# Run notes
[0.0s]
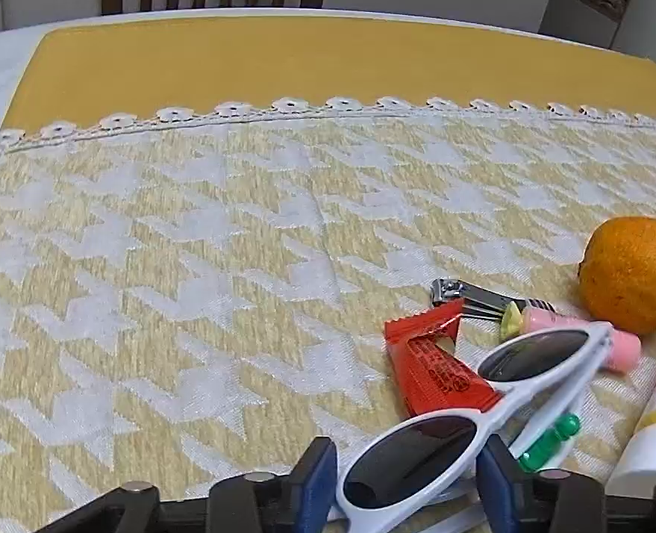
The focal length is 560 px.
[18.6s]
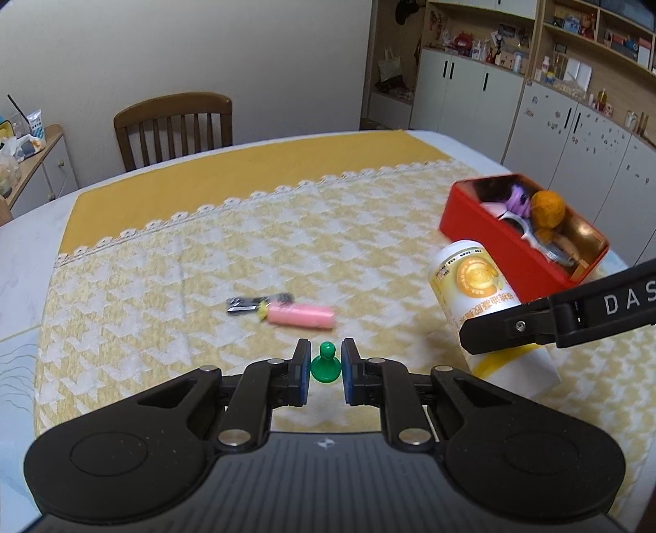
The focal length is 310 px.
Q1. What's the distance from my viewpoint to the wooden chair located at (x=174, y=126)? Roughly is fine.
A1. 37 in

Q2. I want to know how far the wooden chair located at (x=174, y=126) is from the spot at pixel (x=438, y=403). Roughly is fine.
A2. 46 in

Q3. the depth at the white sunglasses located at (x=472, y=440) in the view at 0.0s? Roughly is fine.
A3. 5 in

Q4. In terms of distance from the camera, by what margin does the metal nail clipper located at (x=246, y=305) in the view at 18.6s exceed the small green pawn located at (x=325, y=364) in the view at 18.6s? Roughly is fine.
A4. 4 in

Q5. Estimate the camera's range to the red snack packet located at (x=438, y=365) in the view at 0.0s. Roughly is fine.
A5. 7 in

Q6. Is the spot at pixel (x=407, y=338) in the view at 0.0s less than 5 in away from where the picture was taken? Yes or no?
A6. no

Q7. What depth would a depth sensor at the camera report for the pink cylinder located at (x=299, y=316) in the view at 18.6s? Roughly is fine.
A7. 9 in

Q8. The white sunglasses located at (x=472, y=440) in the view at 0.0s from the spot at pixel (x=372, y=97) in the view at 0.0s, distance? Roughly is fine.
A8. 11 in

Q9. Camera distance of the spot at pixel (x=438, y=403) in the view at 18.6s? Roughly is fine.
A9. 3 in

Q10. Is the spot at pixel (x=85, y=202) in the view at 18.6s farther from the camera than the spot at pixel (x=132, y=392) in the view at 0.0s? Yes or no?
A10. yes

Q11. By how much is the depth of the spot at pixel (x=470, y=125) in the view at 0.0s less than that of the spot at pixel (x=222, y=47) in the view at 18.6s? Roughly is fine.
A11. 20 in

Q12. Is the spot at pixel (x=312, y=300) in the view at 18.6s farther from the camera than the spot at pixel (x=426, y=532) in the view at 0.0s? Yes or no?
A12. yes

